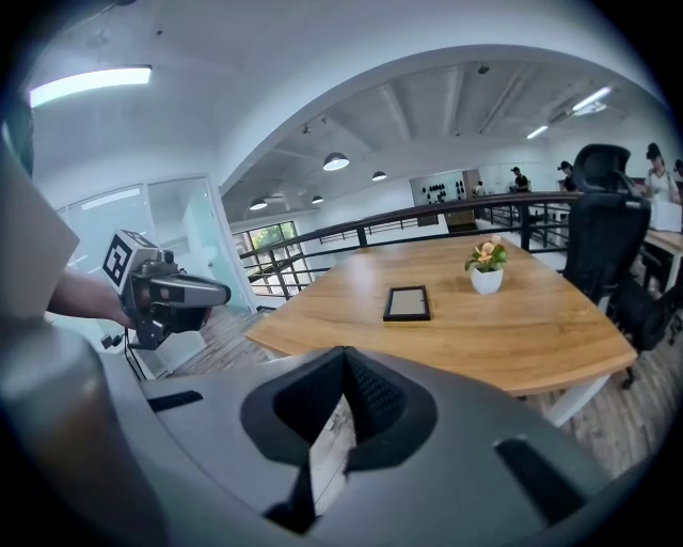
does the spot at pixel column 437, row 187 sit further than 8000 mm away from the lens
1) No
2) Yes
1

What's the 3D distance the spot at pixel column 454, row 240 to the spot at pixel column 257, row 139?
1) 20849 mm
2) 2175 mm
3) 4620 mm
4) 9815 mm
2

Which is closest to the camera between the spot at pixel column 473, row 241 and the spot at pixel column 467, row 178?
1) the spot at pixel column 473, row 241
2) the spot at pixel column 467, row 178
1

